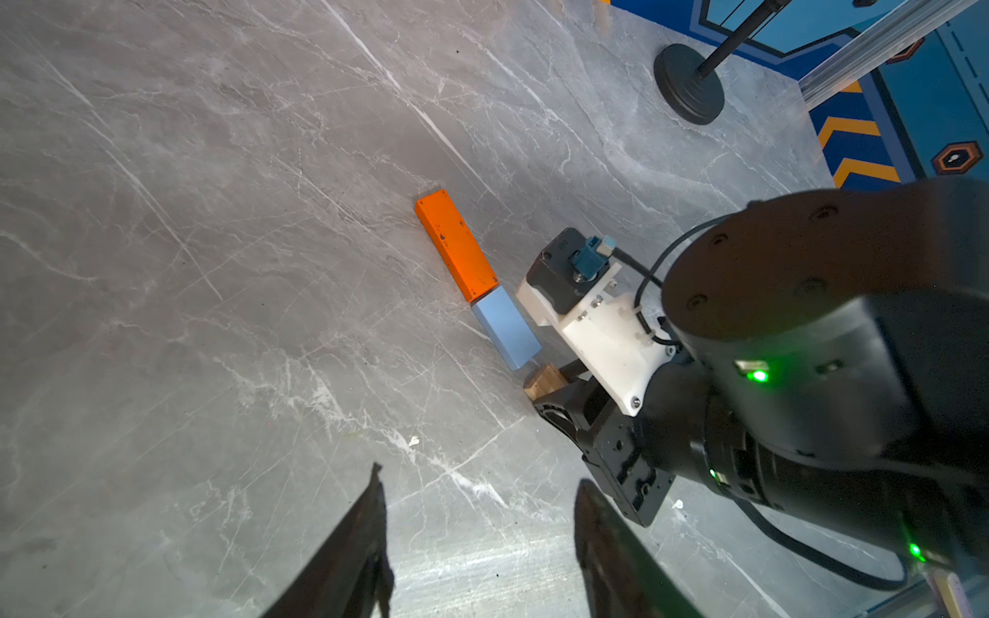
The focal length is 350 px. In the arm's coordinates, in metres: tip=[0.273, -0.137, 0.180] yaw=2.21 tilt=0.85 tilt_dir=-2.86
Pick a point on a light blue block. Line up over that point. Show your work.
Light blue block: pixel (496, 312)
Spot straight below the gripper: (397, 454)
Gap right in the image ~ 0.069 m
Gap up in the image ~ 0.099 m
Image right, in the arm's axes = (cos(yaw), sin(yaw)) = (cos(2.21), sin(2.21)) = (-0.597, 0.803)
Image up, in the arm's axes = (-sin(yaw), cos(yaw)) = (-0.803, -0.597)
Move = gap right * image right + gap up * image up = 0.069 * (-0.597, 0.803) + 0.099 * (-0.803, -0.597) = (-0.121, -0.004) m
Target = tip + move = (0.273, -0.137) + (-0.121, -0.004) = (0.152, -0.141) m
Distance to move = sqrt((-0.121)**2 + (-0.004)**2) = 0.121 m
Lined up to begin with (within 0.02 m)? 0.121 >= 0.02, so no
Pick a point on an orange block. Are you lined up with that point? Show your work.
Orange block: pixel (472, 271)
Spot straight below the gripper: (397, 454)
Gap right in the image ~ 0.048 m
Gap up in the image ~ 0.130 m
Image right, in the arm's axes = (cos(yaw), sin(yaw)) = (cos(2.21), sin(2.21)) = (-0.597, 0.803)
Image up, in the arm's axes = (-sin(yaw), cos(yaw)) = (-0.803, -0.597)
Move = gap right * image right + gap up * image up = 0.048 * (-0.597, 0.803) + 0.130 * (-0.803, -0.597) = (-0.133, -0.039) m
Target = tip + move = (0.273, -0.137) + (-0.133, -0.039) = (0.140, -0.176) m
Distance to move = sqrt((-0.133)**2 + (-0.039)**2) = 0.139 m
Lined up (within 0.02 m)? 0.139 >= 0.02, so no
